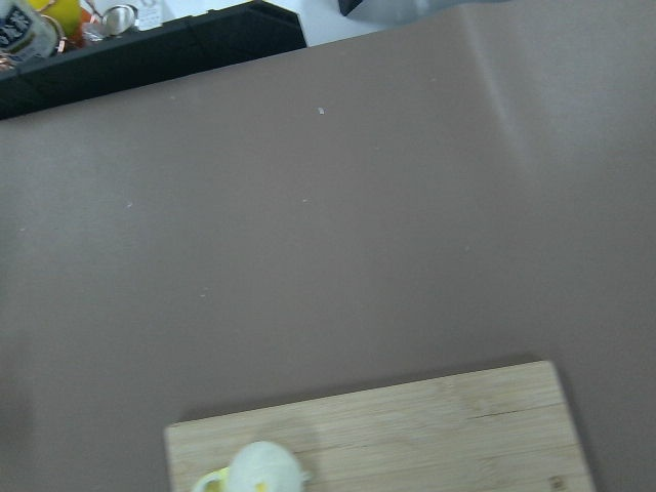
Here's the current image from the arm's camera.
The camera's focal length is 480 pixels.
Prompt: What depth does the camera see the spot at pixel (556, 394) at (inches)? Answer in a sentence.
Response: It's 14.9 inches away.

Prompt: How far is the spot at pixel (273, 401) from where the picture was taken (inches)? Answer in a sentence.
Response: I'd estimate 16.5 inches.

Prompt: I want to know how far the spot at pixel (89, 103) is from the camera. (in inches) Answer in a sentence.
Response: Its depth is about 20.7 inches.

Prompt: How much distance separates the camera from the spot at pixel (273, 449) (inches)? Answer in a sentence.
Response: The spot at pixel (273, 449) sits about 14.7 inches away.

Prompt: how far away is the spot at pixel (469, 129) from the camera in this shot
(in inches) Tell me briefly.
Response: Close to 17.9 inches.

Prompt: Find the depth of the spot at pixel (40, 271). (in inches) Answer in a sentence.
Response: I'd estimate 19.0 inches.

